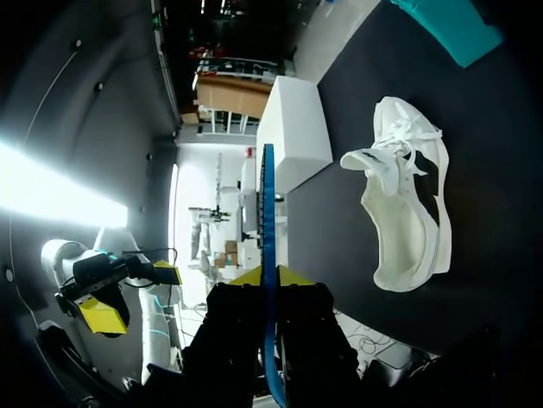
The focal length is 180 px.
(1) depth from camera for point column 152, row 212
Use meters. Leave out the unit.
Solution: 3.96
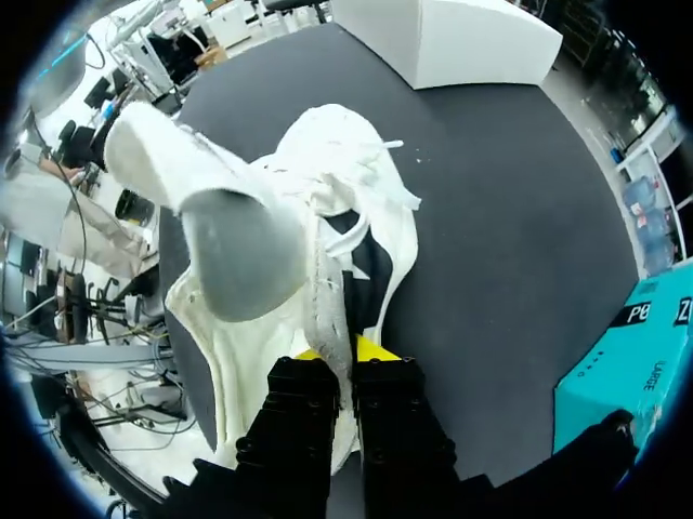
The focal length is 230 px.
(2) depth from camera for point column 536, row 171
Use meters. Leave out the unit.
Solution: 0.20
